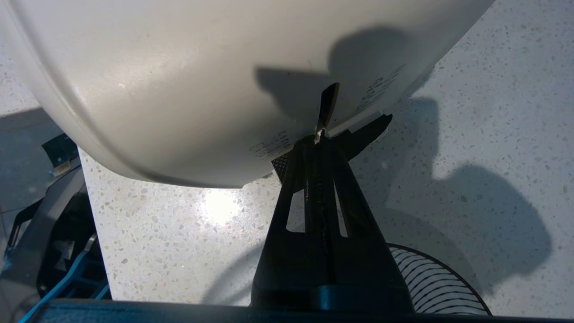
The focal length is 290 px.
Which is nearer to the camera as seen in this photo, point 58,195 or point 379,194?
point 379,194

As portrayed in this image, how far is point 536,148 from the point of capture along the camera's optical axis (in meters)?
0.22

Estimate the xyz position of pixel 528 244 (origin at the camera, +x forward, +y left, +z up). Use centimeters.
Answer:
(21.8, -18.3, -6.3)

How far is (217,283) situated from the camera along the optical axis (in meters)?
0.22

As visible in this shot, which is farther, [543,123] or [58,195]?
[58,195]

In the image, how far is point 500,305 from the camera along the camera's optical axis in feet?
0.71

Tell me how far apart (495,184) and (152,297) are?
0.28m

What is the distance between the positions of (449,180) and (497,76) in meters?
0.09

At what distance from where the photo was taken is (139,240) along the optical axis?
22.2cm

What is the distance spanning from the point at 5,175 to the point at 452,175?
4.585ft

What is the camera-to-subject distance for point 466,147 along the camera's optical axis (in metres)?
0.22

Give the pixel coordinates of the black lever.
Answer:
(364,131)

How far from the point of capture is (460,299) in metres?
0.20

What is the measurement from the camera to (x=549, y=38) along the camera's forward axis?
0.22 meters

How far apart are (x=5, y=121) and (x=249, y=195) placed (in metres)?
0.21

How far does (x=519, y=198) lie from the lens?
220 mm

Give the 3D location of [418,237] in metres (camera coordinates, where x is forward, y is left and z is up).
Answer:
(0.220, -0.099, -0.057)

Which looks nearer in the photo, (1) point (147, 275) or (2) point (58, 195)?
(1) point (147, 275)
